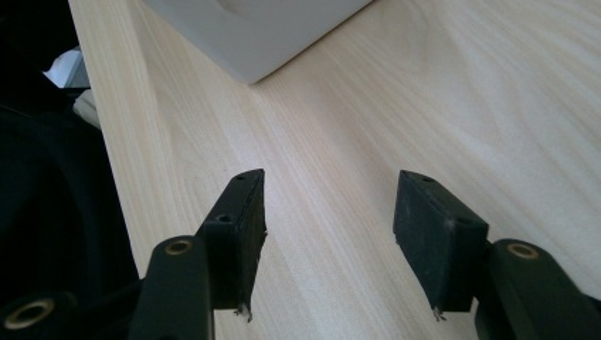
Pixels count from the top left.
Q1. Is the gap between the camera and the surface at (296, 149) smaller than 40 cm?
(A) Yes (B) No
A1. A

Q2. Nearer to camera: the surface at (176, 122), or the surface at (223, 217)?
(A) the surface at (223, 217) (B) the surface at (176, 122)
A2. A

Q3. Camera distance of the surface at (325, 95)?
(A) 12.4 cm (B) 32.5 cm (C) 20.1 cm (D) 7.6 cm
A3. C

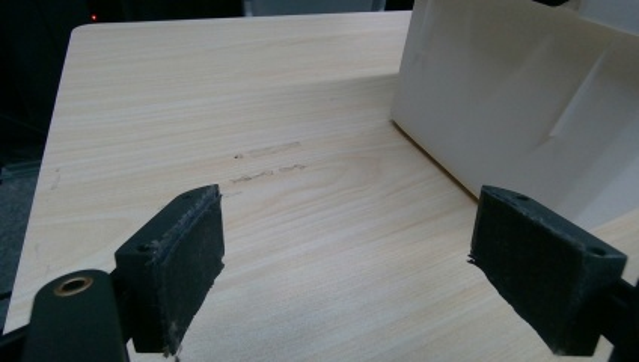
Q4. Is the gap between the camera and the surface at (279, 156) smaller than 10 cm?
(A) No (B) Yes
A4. A

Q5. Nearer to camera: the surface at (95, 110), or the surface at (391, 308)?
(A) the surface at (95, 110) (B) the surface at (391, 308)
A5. B

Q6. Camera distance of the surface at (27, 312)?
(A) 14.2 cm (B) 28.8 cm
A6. A

